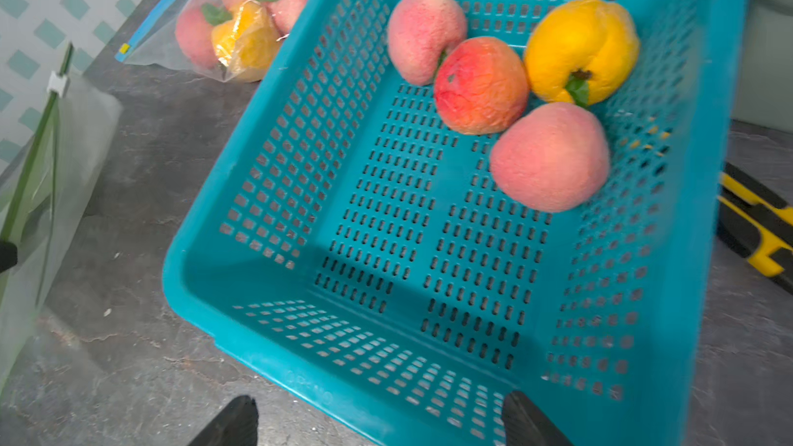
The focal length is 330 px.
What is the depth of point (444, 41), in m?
0.28
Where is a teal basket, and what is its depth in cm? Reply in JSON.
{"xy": [405, 296], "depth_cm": 26.4}
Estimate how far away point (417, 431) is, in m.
0.14
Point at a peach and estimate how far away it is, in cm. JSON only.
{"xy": [428, 17], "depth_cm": 27.5}
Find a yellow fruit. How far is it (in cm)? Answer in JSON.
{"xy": [584, 44], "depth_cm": 23.0}
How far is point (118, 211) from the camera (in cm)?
38.7
